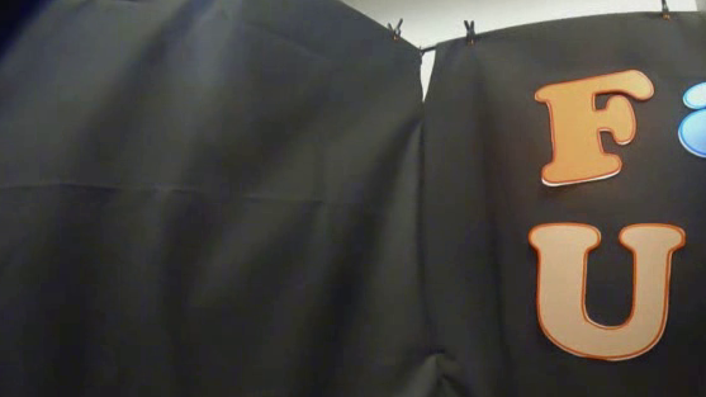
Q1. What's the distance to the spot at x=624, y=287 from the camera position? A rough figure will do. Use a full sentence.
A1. Seen from the camera, the spot at x=624, y=287 lies at a depth of 24 inches.

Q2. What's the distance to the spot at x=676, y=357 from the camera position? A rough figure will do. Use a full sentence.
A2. Seen from the camera, the spot at x=676, y=357 lies at a depth of 19 inches.

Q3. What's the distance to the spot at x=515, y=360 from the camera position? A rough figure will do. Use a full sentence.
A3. Seen from the camera, the spot at x=515, y=360 lies at a depth of 30 inches.

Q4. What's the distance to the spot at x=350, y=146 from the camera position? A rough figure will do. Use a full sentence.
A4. Seen from the camera, the spot at x=350, y=146 lies at a depth of 35 inches.

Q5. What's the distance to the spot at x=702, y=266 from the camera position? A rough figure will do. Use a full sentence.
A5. Seen from the camera, the spot at x=702, y=266 lies at a depth of 20 inches.

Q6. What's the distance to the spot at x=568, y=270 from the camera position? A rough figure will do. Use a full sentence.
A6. Seen from the camera, the spot at x=568, y=270 lies at a depth of 27 inches.

